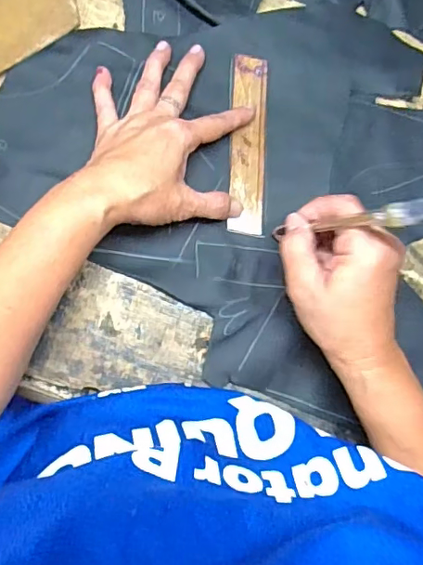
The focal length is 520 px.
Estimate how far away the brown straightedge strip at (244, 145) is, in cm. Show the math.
Edge pixels: (250, 56), (244, 233)
Real size ≈ 13.3 cm
Size in pixels = √((250 − 244)² + (233 − 56)²) = 177 px
Depth = focal length × real size / size in pixels = 520 × 13.3 / 177 = 39.1 cm
